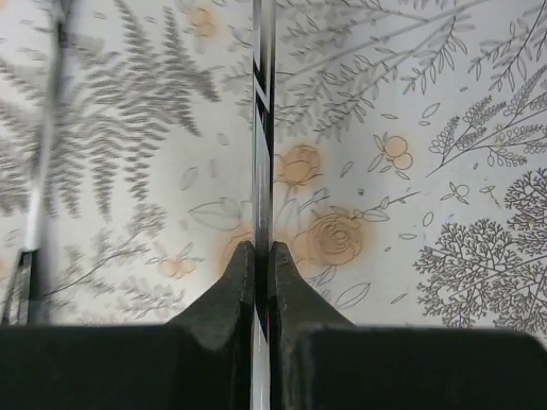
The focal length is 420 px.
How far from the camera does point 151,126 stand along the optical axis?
0.672ft

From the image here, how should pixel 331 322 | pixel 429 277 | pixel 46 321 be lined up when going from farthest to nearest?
pixel 46 321, pixel 429 277, pixel 331 322

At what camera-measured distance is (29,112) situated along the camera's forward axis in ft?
0.69

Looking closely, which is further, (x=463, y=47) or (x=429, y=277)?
(x=429, y=277)

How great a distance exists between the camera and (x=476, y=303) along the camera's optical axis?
202 mm

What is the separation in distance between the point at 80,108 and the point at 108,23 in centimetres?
4.4

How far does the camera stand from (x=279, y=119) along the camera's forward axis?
197 millimetres

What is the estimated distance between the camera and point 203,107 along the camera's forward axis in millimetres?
200

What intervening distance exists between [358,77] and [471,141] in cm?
5.8

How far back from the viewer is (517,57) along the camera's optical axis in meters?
0.18

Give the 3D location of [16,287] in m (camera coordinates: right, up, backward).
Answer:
(-0.134, -0.043, -0.212)

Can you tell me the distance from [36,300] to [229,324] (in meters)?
0.19

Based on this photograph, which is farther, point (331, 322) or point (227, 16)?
point (227, 16)

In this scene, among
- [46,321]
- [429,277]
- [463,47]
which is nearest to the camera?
[463,47]

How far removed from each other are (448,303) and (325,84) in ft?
0.40

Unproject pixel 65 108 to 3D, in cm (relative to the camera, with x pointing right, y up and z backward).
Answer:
(-10.6, 4.9, -20.9)

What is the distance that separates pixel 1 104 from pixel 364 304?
0.701 feet

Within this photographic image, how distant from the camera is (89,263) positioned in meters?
0.22

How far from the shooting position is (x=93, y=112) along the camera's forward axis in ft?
0.68

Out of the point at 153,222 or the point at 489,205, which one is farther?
the point at 153,222

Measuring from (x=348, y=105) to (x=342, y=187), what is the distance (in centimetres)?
3.8

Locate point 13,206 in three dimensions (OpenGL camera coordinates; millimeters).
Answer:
(-142, -1, -223)

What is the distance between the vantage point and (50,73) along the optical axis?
0.21m
